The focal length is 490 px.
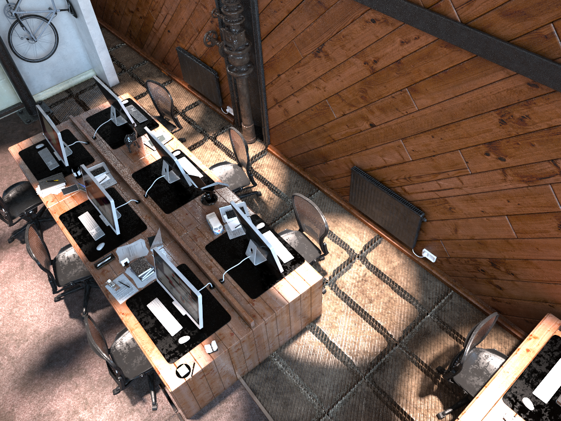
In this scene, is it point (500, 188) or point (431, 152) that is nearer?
point (500, 188)

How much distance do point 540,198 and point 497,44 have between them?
51.5 inches

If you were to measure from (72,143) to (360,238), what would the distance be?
387 centimetres

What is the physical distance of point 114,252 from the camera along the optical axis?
200 inches

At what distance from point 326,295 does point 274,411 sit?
4.56ft

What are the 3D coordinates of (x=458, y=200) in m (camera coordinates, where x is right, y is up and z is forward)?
(1.71, 0.09, 4.67)

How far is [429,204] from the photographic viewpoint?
198 inches

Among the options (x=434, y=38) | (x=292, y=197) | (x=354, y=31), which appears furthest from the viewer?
(x=292, y=197)

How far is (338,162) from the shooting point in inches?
233

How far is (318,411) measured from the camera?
4658 millimetres

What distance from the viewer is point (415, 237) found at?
5392 mm

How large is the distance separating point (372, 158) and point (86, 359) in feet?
12.3

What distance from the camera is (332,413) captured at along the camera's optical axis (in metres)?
4.64

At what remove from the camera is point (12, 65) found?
7236 millimetres

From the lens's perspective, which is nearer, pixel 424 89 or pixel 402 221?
pixel 424 89

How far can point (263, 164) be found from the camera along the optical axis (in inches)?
271

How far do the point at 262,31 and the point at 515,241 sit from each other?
3.55m

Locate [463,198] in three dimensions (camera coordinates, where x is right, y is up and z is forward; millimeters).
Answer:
(1734, 112, 4610)

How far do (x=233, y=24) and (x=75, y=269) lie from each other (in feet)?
10.9

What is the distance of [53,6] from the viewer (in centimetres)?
732

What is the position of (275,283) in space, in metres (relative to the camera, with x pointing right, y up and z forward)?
(-0.05, -0.71, 4.74)

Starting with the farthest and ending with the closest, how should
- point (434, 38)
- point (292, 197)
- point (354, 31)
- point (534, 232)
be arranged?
1. point (292, 197)
2. point (354, 31)
3. point (534, 232)
4. point (434, 38)

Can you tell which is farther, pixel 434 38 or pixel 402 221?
pixel 402 221
